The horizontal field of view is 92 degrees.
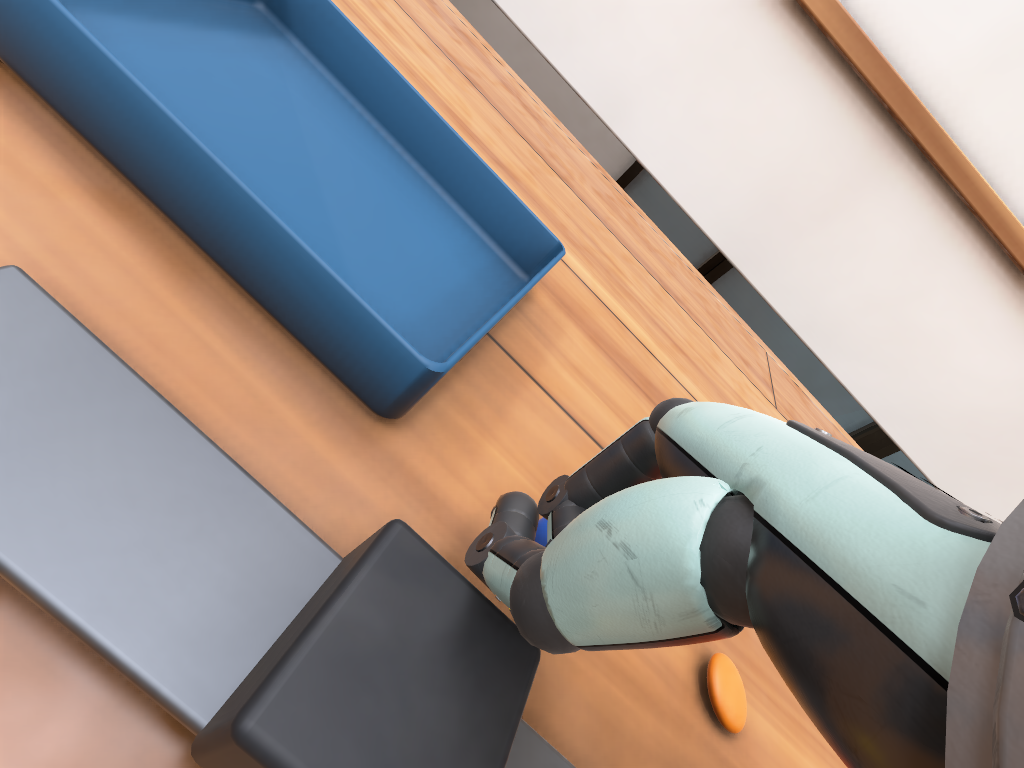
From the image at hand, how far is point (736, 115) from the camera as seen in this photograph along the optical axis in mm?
653

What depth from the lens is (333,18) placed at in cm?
26.6

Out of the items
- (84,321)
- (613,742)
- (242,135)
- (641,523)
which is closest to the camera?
(641,523)

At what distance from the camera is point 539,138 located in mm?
498

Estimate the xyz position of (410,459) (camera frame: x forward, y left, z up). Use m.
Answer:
(0.172, 0.035, -0.026)

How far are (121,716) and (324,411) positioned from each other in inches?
3.41

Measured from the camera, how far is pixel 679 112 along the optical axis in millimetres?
673

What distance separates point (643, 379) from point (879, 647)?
29.1cm

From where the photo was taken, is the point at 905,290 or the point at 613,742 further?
the point at 905,290

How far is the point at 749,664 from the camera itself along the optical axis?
0.23 metres

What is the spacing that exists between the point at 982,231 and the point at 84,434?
875 mm

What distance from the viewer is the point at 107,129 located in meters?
0.15

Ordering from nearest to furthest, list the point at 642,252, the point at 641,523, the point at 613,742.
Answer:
1. the point at 641,523
2. the point at 613,742
3. the point at 642,252

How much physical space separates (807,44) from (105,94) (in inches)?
28.67

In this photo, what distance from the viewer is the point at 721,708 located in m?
0.19

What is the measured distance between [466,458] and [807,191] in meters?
0.69

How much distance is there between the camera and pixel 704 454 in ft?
0.29

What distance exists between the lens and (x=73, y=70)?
14.6 centimetres

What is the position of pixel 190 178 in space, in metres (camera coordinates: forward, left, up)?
(0.149, 0.096, 0.062)

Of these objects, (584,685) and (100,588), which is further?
(584,685)

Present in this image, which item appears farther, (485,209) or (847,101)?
(847,101)

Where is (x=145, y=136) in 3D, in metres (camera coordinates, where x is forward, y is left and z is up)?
(0.148, 0.109, 0.073)

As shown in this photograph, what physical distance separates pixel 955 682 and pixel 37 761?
131mm
